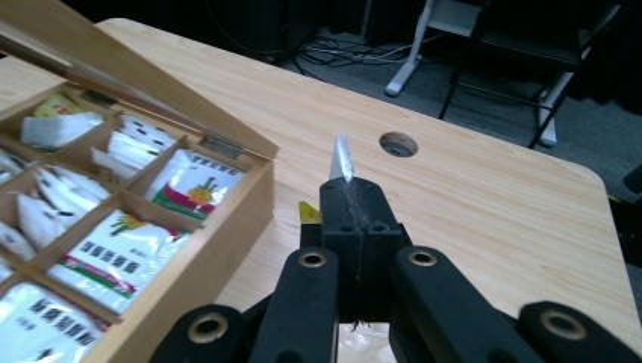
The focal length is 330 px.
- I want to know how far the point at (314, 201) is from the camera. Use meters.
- Roughly 0.340 metres
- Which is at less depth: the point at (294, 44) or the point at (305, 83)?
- The point at (305, 83)
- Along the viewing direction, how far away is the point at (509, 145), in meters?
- Roughly 0.441 metres
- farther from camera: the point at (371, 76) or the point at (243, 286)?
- The point at (371, 76)
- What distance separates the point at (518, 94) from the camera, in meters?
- Roughly 1.892 metres
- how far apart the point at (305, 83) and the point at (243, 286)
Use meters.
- Roughly 0.325 metres
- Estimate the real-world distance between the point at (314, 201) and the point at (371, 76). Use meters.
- Roughly 1.674 metres
